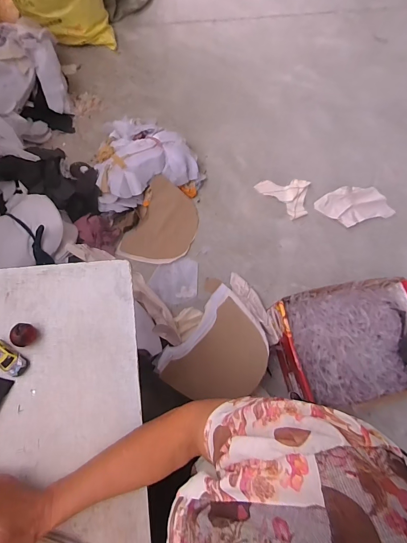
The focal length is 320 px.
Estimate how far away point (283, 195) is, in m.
1.106
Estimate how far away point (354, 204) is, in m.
1.088
